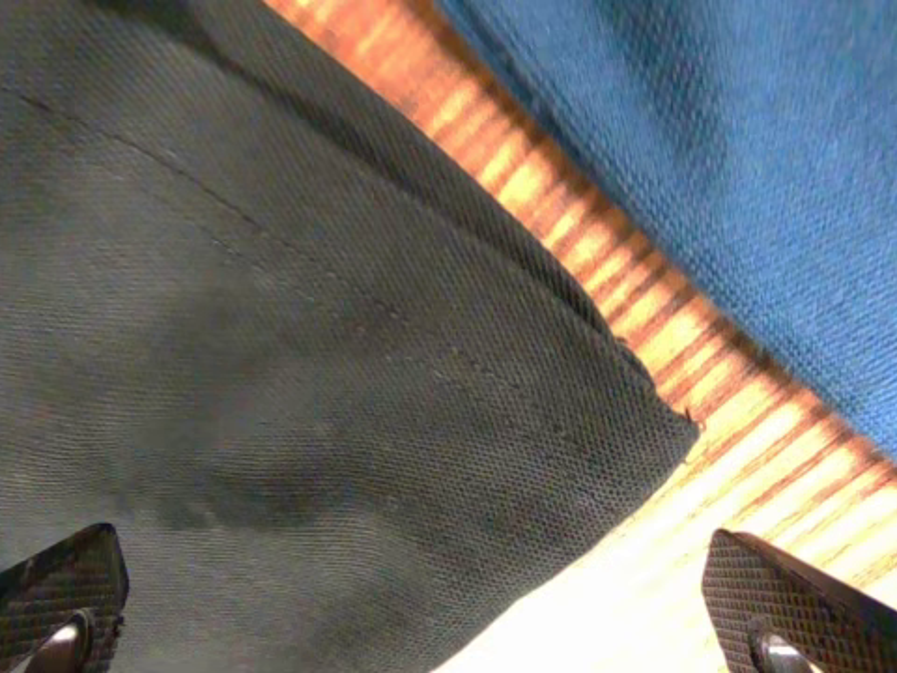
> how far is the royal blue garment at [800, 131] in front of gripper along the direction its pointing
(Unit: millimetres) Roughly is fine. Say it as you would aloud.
eleven millimetres
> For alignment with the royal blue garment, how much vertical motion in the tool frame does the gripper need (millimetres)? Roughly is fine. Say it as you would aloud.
sixty-three millimetres up
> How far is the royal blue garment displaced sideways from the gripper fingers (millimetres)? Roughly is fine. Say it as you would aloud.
forty-nine millimetres right
